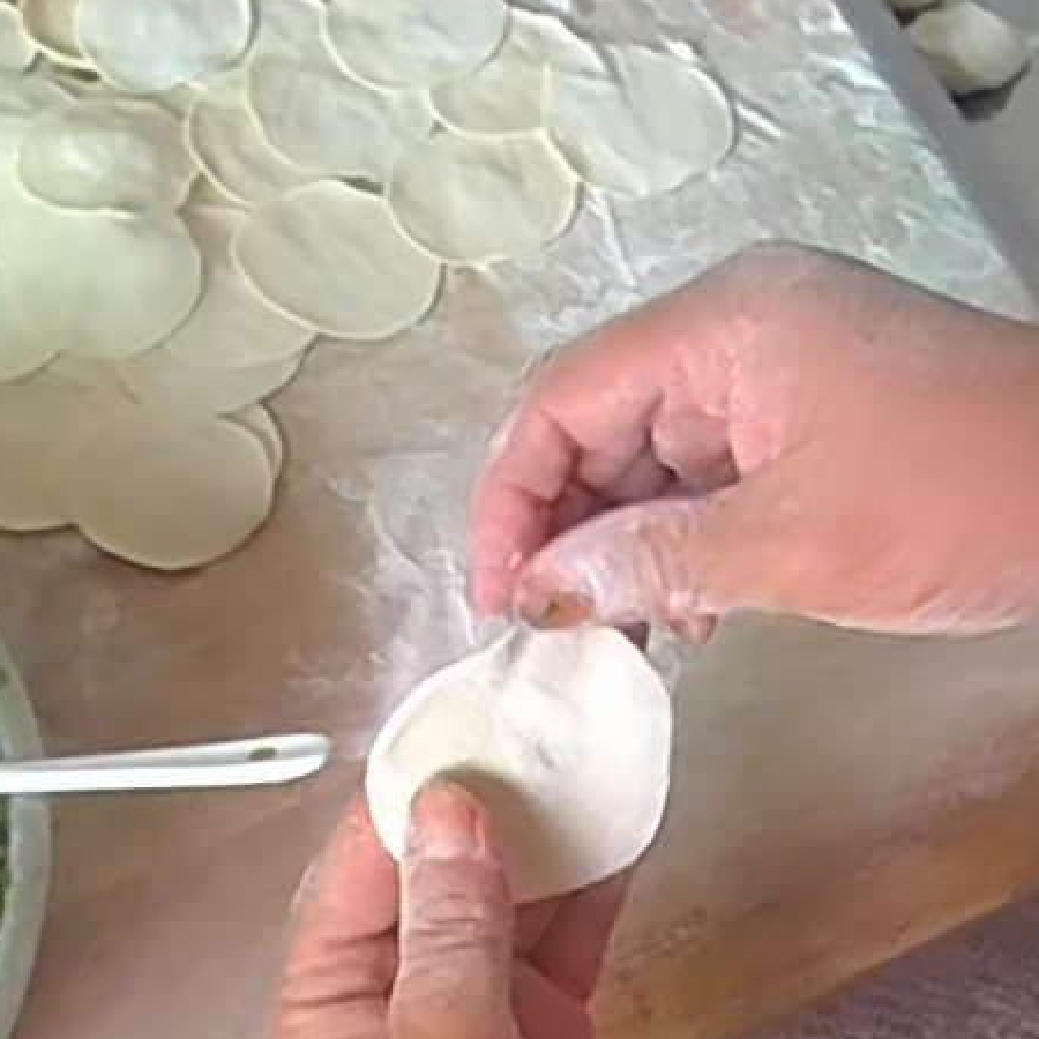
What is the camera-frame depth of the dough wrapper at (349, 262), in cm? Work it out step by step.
Edges: (277, 196), (400, 333)
True size across the line of sight ≈ 5.8 cm
Size in the image = √((400 − 277)² + (333 − 196)²) = 184 px
Focal length ≈ 1470 px
Distance from the camera = focal length × true size / size in the image = 1470 × 5.8 / 184 = 46.3 cm
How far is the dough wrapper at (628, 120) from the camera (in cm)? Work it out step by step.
Edges: (545, 122), (733, 122)
True size across the line of sight ≈ 6.3 cm
Size in the image = 733 − 545 = 188 px
Distance from the camera = focal length × true size / size in the image = 1470 × 6.3 / 188 = 49.3 cm
